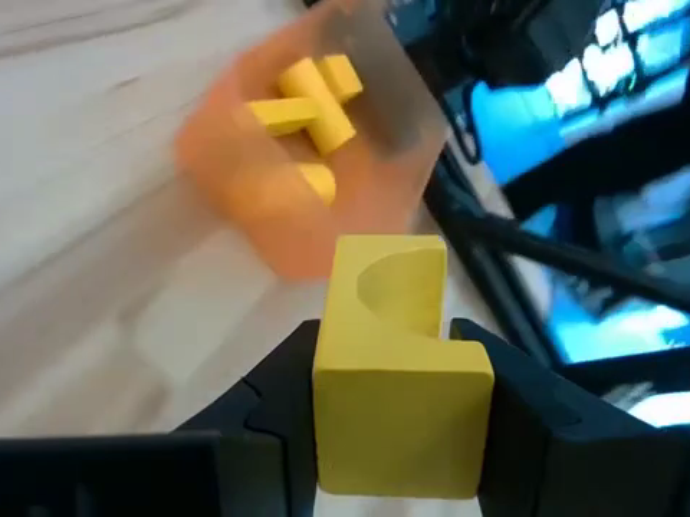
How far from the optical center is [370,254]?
117 millimetres

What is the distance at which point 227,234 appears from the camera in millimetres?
261

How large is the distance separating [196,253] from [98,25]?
126 millimetres

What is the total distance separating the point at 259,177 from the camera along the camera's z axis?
23.9 centimetres

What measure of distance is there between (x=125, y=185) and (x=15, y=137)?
0.155ft

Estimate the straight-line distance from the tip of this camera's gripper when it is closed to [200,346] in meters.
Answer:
0.145

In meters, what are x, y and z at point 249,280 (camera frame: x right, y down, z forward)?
(-0.054, 0.013, 0.263)

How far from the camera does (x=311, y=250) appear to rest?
0.864 feet

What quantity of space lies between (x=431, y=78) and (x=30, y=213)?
1.004 feet

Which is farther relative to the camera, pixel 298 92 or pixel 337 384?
pixel 298 92

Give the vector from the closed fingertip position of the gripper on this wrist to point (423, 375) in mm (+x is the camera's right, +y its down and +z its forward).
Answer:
(4, -1, -34)

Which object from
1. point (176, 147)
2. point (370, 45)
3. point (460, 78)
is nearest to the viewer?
point (176, 147)

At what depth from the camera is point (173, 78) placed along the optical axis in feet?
0.858

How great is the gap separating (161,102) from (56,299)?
12.2cm

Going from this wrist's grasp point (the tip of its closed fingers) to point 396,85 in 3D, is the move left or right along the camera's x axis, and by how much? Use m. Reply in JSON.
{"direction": "right", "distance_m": 0.030}

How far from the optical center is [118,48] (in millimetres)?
240

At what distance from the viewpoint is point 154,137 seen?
0.241 metres

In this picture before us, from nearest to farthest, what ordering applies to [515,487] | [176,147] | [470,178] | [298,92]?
[515,487], [176,147], [298,92], [470,178]

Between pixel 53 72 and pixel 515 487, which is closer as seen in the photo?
pixel 515 487

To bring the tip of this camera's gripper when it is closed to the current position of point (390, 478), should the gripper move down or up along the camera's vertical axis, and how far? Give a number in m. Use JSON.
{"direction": "down", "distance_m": 0.020}

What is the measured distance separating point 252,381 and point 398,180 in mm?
274

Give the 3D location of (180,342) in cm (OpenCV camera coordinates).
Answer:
(-7.9, 4.0, 22.1)

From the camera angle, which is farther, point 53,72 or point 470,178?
point 470,178

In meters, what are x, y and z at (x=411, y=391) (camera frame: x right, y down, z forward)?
(0.011, 0.022, 0.076)

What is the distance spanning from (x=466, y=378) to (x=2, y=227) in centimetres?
18.7

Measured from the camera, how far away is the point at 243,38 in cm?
31.7

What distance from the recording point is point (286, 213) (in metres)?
0.249
